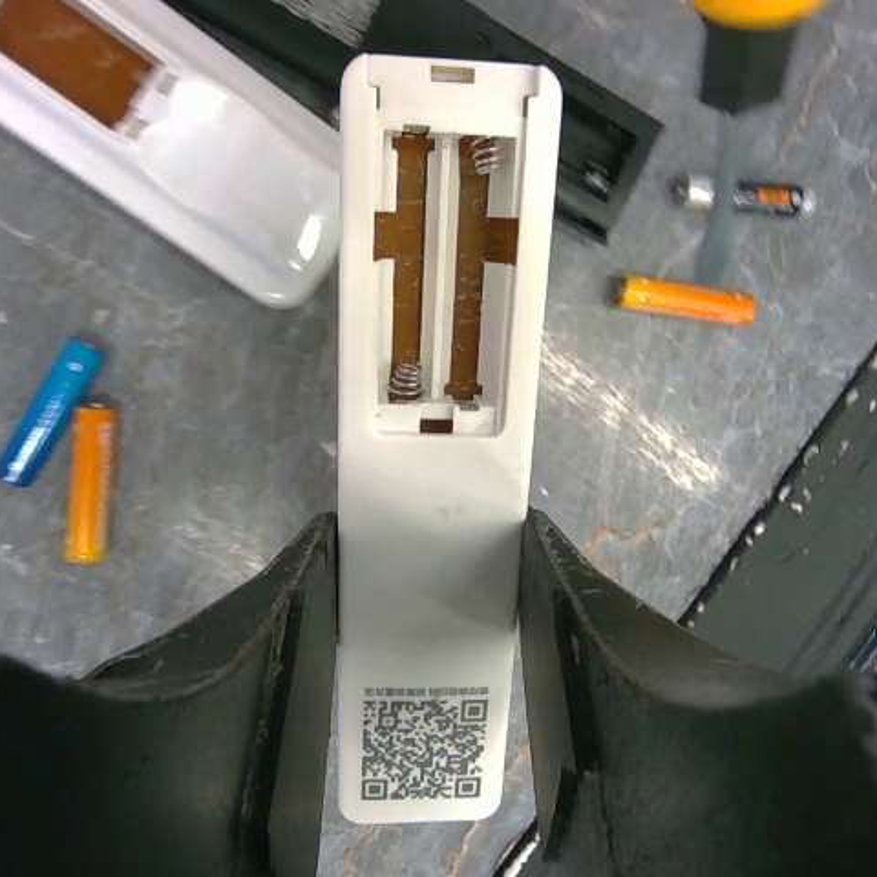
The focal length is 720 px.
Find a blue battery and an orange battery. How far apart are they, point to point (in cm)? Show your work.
Blue battery: at (79, 360), depth ≈ 18.9 cm
Orange battery: at (95, 421), depth ≈ 19.1 cm
Difference in the image plane ≈ 1.6 cm
Depth difference = 19.1 - 18.9 = 0.2 cm
Straight-line distance = √(difference in the image plane² + depth difference²) = √(1.6² + 0.2²) = 1.6 cm
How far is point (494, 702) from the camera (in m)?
0.144
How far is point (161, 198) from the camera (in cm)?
18.0
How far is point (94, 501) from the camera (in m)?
0.193
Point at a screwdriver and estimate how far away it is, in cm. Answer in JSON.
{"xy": [750, 31], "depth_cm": 9.5}
